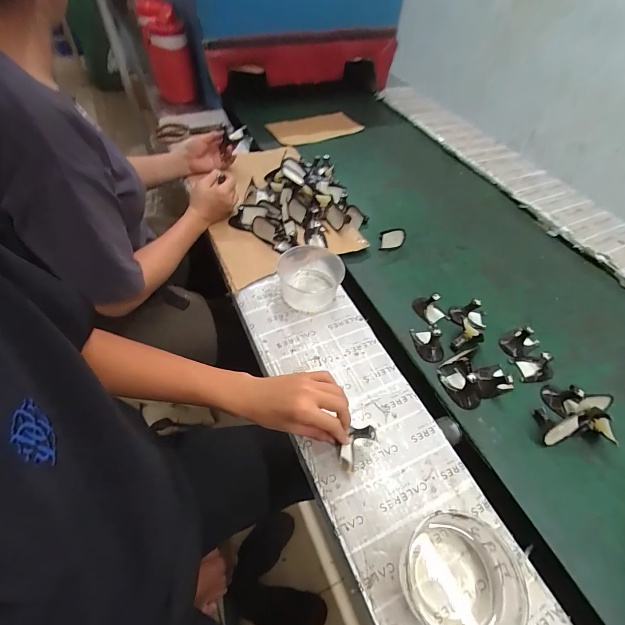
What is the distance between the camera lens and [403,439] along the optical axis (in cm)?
48.6

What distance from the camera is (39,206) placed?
1.487 feet

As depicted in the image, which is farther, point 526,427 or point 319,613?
point 319,613

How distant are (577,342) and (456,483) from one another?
40.2 cm

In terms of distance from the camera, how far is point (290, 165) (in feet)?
2.674

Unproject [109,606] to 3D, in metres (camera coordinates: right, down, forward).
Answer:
(-0.157, 0.227, 0.262)

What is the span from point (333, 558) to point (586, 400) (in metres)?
0.936

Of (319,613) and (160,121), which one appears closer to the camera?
(319,613)

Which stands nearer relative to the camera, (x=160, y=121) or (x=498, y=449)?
(x=498, y=449)

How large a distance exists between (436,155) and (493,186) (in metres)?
0.229

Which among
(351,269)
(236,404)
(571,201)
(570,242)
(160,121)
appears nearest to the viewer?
(236,404)

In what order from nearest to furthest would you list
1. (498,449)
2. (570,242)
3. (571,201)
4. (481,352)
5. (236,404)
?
(236,404), (498,449), (481,352), (570,242), (571,201)

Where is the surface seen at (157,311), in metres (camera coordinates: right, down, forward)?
(-0.318, -0.003, 0.699)

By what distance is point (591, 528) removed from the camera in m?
0.450

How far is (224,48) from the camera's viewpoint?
48.05 inches

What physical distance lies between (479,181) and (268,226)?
69.8cm

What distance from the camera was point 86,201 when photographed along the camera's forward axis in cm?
46.3

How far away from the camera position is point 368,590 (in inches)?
15.02

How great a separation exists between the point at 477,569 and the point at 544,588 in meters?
0.084

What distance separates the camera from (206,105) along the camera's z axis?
126.1 cm

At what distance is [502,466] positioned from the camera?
1.617 ft

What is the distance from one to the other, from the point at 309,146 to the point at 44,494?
3.872 ft

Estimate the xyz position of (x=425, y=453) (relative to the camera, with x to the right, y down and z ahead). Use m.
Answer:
(0.158, 0.197, 0.477)
